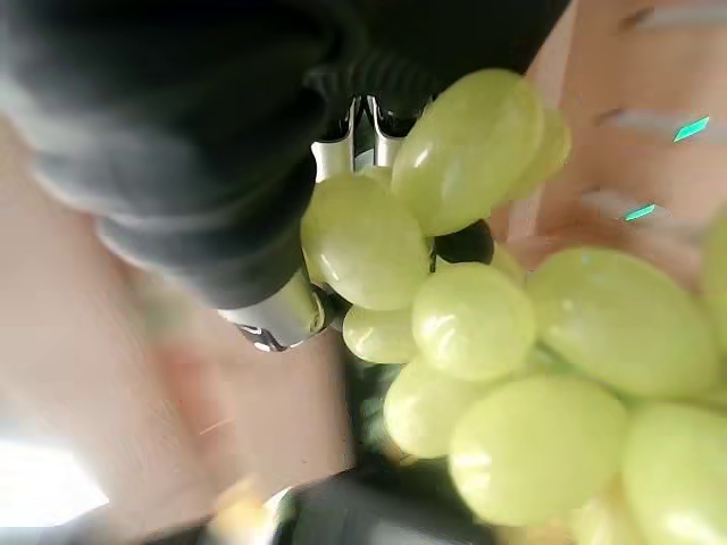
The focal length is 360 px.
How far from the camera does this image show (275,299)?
83 mm

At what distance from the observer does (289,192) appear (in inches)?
2.58

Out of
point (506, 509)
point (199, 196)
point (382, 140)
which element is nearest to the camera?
point (199, 196)

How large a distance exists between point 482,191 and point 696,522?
71mm

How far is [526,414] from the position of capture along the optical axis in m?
0.077

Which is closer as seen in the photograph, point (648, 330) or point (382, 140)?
point (648, 330)

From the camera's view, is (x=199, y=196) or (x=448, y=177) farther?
(x=448, y=177)

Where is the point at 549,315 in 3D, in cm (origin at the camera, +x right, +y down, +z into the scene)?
(4.6, 0.6, 8.2)

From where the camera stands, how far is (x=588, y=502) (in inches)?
3.12

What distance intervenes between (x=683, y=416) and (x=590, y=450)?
0.74 inches

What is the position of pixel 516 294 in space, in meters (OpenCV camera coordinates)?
(0.037, 0.001, 0.078)

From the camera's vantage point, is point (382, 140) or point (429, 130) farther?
point (382, 140)

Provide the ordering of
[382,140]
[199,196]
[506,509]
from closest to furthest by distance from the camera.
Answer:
[199,196] < [506,509] < [382,140]

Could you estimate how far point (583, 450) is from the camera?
73 mm

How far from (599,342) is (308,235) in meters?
0.068

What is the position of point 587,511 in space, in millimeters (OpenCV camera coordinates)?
(53, 49, 79)

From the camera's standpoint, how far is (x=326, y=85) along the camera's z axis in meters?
0.068

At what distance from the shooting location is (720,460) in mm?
62

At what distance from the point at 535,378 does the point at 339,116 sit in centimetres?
7.9

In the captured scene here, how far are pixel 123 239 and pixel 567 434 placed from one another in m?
0.093

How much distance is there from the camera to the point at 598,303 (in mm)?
77

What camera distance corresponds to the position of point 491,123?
2.69 inches

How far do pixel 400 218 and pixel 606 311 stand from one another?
0.048m
